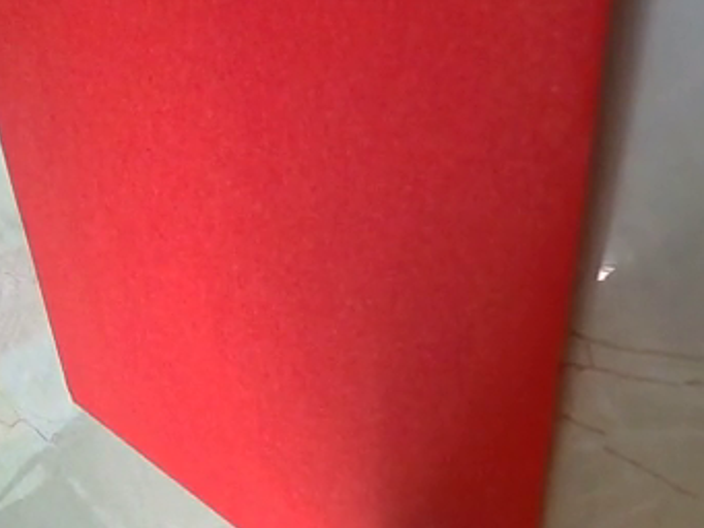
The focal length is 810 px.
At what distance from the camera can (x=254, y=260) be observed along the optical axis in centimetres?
8.8

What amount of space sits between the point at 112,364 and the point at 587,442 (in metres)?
0.08

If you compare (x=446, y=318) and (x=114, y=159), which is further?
(x=114, y=159)

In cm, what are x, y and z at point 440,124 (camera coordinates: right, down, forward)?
(0.7, -1.0, 6.3)

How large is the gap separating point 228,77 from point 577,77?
0.04 m

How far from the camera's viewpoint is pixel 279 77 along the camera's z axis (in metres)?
0.07

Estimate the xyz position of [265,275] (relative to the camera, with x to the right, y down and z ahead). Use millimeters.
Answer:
(-9, 1, 87)

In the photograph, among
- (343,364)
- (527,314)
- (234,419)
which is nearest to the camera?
(527,314)

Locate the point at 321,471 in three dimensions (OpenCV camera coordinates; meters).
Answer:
(-0.004, 0.025, 0.095)

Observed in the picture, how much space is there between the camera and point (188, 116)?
0.283 ft

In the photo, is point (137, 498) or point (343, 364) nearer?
point (343, 364)

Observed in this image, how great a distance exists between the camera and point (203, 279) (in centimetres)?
9.7

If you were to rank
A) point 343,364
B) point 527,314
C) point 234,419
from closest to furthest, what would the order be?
point 527,314 < point 343,364 < point 234,419

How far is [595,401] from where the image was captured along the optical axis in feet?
0.20

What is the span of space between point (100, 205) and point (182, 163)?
0.90 inches

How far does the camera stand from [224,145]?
0.275 ft

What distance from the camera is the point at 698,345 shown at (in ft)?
0.18

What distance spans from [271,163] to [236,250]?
0.54 inches

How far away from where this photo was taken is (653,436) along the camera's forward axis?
2.35 inches

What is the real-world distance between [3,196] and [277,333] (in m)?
0.07

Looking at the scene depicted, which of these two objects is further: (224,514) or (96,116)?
(224,514)

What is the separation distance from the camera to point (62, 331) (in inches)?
5.38

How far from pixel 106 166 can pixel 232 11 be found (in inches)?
1.41
